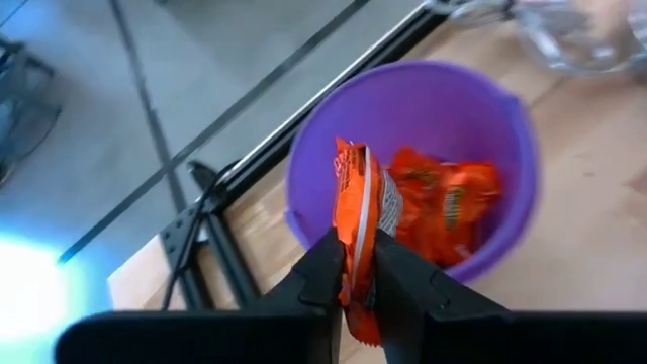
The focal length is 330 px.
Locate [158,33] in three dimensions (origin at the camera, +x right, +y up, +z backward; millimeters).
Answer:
(-1253, 1126, -2415)

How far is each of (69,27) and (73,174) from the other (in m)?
1.84

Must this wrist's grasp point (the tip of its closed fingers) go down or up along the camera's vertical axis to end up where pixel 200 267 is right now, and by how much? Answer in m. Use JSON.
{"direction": "down", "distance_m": 0.074}

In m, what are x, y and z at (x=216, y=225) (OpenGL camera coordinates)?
(-0.120, -0.045, -0.359)

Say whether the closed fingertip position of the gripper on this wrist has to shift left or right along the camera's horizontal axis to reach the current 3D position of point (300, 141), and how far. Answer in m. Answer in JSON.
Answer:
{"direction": "left", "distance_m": 0.028}

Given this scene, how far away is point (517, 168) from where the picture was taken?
0.587 ft

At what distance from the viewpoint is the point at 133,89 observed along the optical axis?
2291 millimetres

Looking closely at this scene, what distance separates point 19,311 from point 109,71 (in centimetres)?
174.8

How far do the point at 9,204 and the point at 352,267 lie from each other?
338.5 cm

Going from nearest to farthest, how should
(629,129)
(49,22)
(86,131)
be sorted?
(629,129)
(86,131)
(49,22)

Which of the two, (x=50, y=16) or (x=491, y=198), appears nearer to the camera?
(x=491, y=198)

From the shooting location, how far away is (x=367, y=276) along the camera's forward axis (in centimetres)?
9.0

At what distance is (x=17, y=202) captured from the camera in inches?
95.15

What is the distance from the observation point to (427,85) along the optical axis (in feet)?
0.73

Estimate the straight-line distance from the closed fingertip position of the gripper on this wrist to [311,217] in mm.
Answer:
118

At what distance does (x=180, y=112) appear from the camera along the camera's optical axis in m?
1.98

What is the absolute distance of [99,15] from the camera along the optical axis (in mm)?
2941

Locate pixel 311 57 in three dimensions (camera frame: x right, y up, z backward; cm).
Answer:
(-7.5, 65.9, -168.4)

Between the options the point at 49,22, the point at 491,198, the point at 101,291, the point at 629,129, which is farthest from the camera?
the point at 49,22

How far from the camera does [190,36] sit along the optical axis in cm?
223.2

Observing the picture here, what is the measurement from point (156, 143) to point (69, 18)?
7.861 ft

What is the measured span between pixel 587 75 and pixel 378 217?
0.28 meters

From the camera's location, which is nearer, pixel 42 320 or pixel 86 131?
pixel 42 320

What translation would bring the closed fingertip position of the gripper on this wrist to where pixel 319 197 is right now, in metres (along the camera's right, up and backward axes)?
(-0.015, 0.010, -0.137)

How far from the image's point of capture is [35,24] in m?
3.42

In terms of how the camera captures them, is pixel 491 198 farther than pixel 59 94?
No

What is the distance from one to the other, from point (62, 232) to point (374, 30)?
2.23 meters
